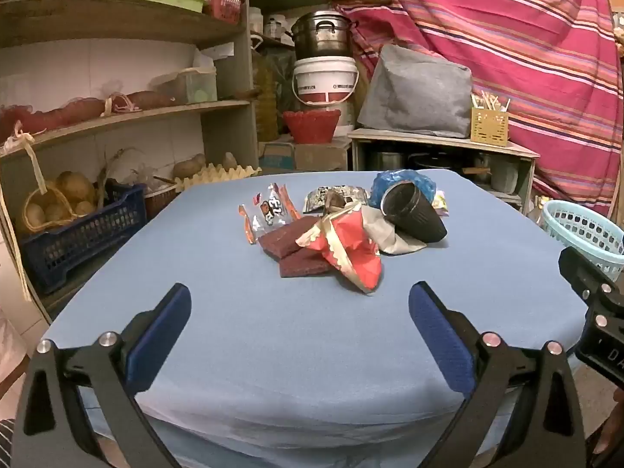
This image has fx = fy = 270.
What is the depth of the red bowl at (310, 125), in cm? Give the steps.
Real size ≈ 18.8 cm
Edges: (287, 126), (336, 126)
Size in pixels = 336 - 287 = 49 px
Distance from the camera = focal length × real size / size in pixels = 270 × 18.8 / 49 = 103.6 cm
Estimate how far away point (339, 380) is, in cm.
16.5
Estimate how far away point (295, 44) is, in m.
1.082
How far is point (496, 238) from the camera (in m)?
0.317
